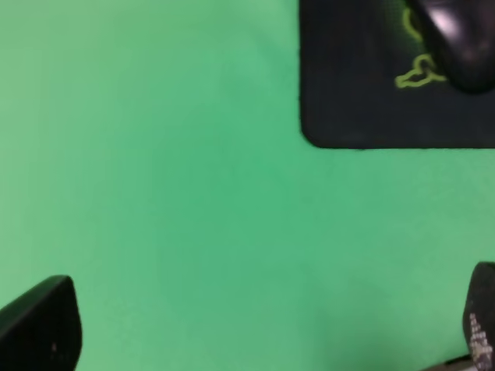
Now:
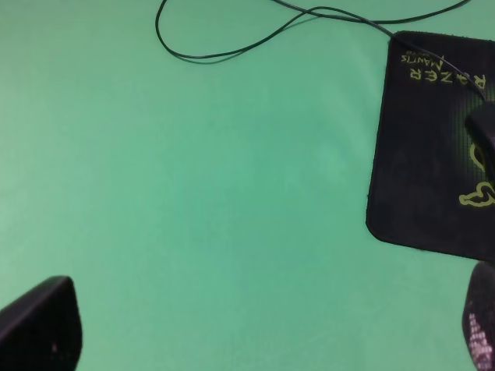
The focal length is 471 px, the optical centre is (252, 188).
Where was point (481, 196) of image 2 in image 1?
[419, 72]
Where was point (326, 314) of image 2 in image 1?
[272, 240]
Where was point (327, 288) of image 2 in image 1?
[269, 213]
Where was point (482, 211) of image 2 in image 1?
[422, 91]
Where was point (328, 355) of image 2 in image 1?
[280, 280]
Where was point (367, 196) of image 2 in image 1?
[298, 98]
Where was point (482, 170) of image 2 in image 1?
[419, 39]
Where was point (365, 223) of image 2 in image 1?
[300, 130]
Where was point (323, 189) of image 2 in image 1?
[248, 99]
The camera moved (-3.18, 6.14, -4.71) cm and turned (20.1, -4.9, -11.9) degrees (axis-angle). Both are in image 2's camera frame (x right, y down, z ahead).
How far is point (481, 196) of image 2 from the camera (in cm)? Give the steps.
In image 1: (419, 72)
Lens distortion: small
With the camera's turn undone = (419, 72) rotated by (-20.1, 4.9, 11.9) degrees = (467, 280)
Parallax in y = 280 − 196 = 84 px
Pixels from centre = 280 − 188 = 92 px
Depth = (focal length × move down − pixels from centre × move ahead) / parallax = (471 × 6.14 − 92 × (-4.71)) / 84 = (2891.94 − (-433.32)) / 84 = 3325.26 / 84 = 39.6 cm
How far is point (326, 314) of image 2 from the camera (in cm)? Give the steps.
In image 1: (272, 240)
Lens distortion: small
With the camera's turn undone = (272, 240) rotated by (-20.1, 4.9, 11.9) degrees = (286, 430)
Parallax in y = 430 − 314 = 116 px
Pixels from centre = 430 − 188 = 242 px
Depth = (focal length × move down − pixels from centre × move ahead) / parallax = (471 × 6.14 − 242 × (-4.71)) / 116 = (2891.94 − (-1139.82)) / 116 = 4031.76 / 116 = 34.8 cm
